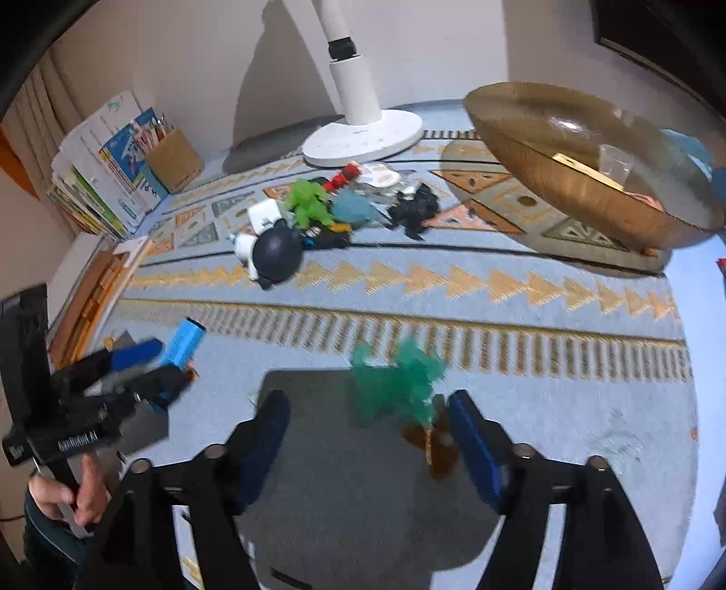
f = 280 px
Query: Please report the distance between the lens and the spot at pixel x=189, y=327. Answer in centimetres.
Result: 20cm
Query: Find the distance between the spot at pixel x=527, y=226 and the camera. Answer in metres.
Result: 0.18m
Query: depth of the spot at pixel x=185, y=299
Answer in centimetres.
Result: 23cm
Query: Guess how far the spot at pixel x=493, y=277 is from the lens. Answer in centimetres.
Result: 16cm
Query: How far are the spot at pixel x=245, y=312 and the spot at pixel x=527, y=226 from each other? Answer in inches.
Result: 9in
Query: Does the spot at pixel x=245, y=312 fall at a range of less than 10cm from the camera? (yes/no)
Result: no
